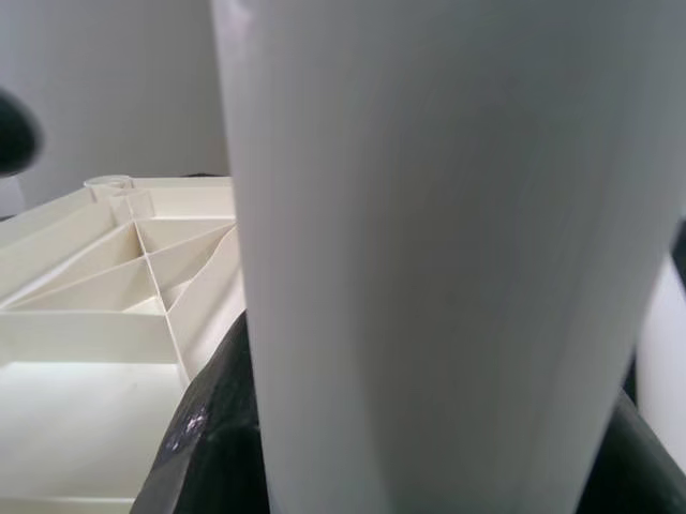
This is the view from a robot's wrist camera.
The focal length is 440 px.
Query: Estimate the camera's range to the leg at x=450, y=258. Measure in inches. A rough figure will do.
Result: 2in
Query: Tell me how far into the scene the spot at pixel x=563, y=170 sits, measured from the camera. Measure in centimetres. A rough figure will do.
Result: 4cm
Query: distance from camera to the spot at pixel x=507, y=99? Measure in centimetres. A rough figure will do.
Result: 4cm
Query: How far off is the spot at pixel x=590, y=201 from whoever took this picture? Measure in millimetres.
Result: 46mm
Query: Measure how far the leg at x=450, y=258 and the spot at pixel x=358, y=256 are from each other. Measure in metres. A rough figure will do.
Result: 0.01m
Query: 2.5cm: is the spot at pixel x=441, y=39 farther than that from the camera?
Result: yes
